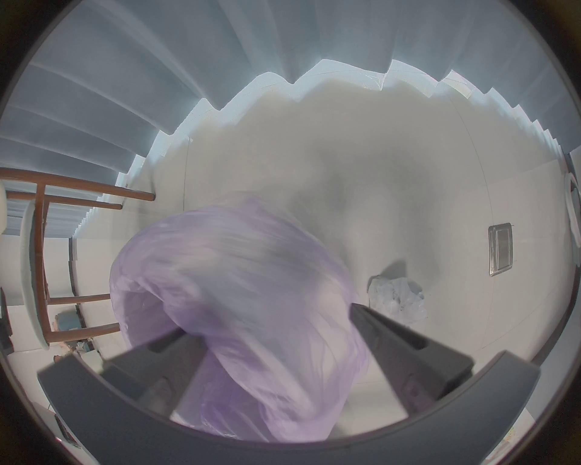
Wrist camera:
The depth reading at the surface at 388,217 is 26.8 cm.
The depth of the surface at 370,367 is 25.4 cm.
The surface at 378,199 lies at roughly 27.3 cm from the camera.
